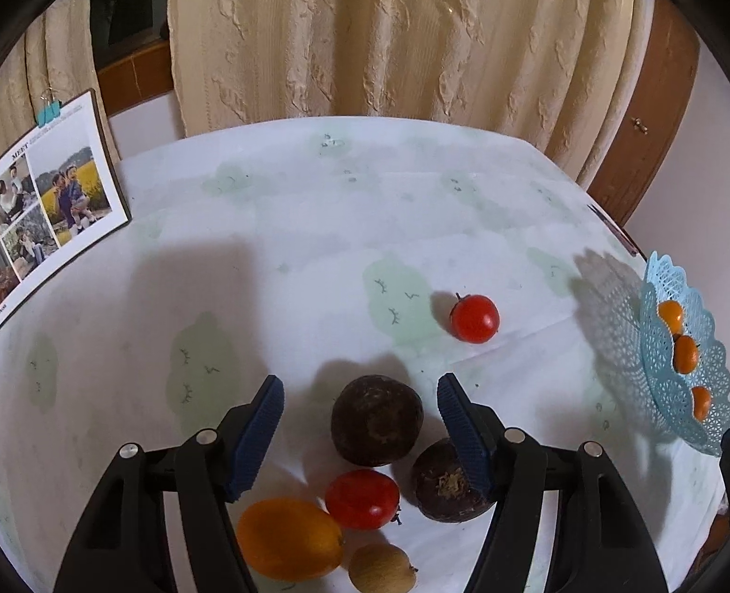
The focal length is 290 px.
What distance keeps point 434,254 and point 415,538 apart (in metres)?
0.174

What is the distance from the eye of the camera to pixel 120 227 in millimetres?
189

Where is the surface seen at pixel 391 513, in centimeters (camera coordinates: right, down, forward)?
(1.1, 8.2, 8.7)

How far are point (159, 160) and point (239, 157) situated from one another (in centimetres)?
9.7

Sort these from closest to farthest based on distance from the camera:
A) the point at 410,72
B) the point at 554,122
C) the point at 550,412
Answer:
1. the point at 550,412
2. the point at 410,72
3. the point at 554,122

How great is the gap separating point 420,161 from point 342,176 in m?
0.094

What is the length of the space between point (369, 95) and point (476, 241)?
15.13 inches

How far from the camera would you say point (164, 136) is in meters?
0.427

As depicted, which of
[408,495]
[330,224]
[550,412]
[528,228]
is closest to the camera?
[408,495]

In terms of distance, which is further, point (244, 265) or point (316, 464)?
point (244, 265)

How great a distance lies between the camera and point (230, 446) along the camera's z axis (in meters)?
0.068

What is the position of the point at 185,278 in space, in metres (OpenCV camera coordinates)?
(-0.119, -0.013, 0.165)

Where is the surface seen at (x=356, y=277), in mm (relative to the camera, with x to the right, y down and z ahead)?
(-5, -12, 178)

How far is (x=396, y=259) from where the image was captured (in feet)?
0.626

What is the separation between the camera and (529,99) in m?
0.526

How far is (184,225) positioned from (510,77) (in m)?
0.733

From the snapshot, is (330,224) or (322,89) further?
(322,89)

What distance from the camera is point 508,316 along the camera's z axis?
0.173m

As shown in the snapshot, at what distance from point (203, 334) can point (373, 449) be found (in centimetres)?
11.1

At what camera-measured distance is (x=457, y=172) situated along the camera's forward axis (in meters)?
0.280

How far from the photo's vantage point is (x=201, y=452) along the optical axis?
62 mm

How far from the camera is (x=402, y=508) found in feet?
0.337
